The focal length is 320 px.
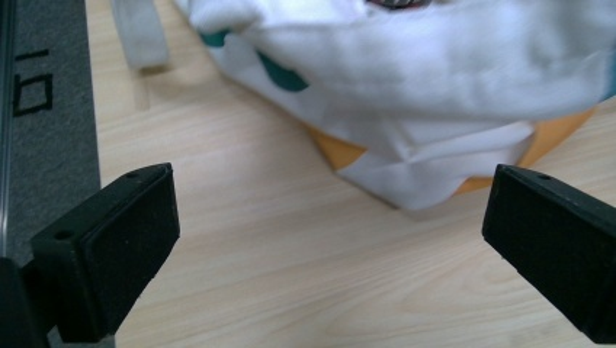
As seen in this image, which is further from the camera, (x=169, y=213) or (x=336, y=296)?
(x=336, y=296)

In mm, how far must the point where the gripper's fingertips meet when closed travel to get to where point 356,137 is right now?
57

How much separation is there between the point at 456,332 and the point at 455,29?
5.97 inches

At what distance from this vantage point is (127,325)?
0.170 metres

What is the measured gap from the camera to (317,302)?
0.173 metres

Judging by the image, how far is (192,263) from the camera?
0.589 feet

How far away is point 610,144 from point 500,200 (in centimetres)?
17.8

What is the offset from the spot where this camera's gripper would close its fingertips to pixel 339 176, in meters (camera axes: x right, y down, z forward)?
(0.009, -0.001, 0.081)

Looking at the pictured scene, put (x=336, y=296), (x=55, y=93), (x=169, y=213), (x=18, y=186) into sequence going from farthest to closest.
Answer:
(x=55, y=93) → (x=18, y=186) → (x=336, y=296) → (x=169, y=213)

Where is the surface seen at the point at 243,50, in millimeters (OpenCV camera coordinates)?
(-36, -70, 177)

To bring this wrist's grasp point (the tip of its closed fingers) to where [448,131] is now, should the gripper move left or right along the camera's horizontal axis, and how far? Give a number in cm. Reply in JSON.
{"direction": "right", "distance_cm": 4.8}

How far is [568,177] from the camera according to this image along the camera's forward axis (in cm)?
19.0

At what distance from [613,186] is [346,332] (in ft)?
0.598

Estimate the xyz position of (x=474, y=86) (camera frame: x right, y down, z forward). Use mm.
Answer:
(59, -31, 111)

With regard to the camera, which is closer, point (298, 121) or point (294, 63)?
point (294, 63)

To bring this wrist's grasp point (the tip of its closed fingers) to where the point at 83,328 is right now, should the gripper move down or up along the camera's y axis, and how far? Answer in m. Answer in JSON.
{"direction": "down", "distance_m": 0.027}

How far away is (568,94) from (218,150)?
172mm

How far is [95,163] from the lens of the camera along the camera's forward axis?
0.864 meters

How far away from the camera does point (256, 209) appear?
188mm

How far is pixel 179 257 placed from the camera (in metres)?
0.180

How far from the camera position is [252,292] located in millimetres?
175

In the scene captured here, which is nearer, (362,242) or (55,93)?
(362,242)

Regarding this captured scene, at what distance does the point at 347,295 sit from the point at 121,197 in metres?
0.137

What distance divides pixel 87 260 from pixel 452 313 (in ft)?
0.577

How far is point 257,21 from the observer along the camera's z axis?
0.117 m

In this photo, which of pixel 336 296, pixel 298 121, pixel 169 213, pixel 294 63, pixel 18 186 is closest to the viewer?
pixel 169 213

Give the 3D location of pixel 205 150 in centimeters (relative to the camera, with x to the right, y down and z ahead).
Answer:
(-6.4, -1.5, 19.8)
